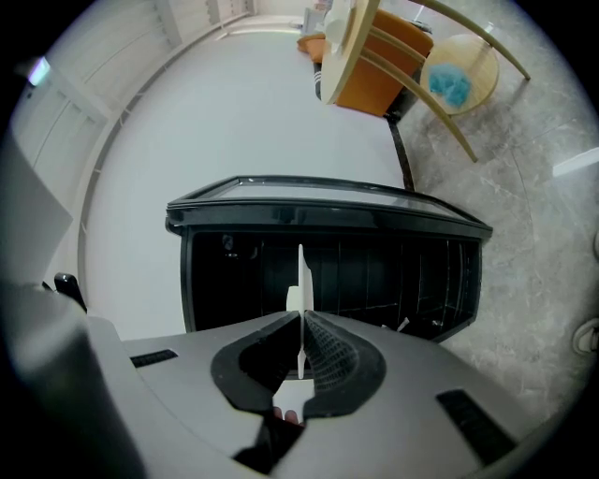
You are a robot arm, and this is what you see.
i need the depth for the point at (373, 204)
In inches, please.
Close to 9.7 inches.

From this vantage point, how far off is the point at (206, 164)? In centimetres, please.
Somewhere near 66.4 centimetres.

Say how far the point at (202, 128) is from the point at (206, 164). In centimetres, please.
Just about 33.3 centimetres.

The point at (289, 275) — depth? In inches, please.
23.7 inches.

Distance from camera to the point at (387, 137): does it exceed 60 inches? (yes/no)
no

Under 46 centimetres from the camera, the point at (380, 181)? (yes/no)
no

